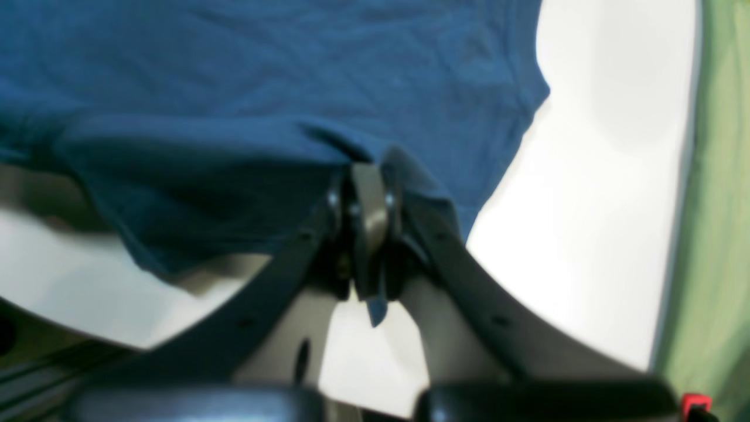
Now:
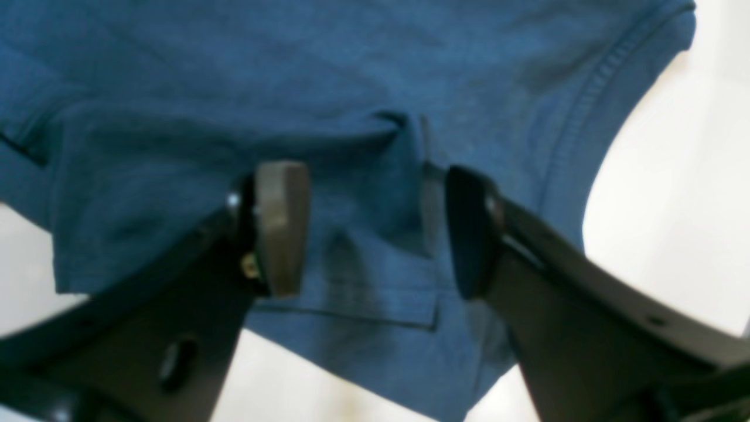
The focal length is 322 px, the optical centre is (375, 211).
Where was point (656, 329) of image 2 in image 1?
on the gripper
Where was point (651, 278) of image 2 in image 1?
[599, 90]
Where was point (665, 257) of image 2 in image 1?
[604, 74]
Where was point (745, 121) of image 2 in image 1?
out of view
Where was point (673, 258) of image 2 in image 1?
[610, 74]
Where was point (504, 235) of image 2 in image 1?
on the gripper
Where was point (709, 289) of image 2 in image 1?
[643, 94]
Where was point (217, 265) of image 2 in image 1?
on the gripper
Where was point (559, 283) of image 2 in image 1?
on the gripper
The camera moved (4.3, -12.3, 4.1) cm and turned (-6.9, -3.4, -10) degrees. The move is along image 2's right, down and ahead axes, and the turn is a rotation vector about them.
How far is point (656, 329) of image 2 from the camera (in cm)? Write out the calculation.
In image 1: it moves with the camera, so can't triangulate
Depth ≈ 5.0 cm
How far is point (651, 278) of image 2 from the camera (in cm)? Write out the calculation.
In image 1: (599, 90)
Lens distortion: small
With the camera's turn undone = (599, 90) rotated by (6.9, 3.4, 10) degrees = (664, 84)
Disparity in y = 84 - 278 = -194 px
Pixels from centre = 84 - 211 = -127 px
Depth = (focal length × move down - pixels from centre × move ahead) / disparity = (322 × (-12.3) - (-127) × 4.1) / (-194) = (-3960.6 - (-520.7)) / (-194) = -3439.9 / (-194) = 17.7 cm
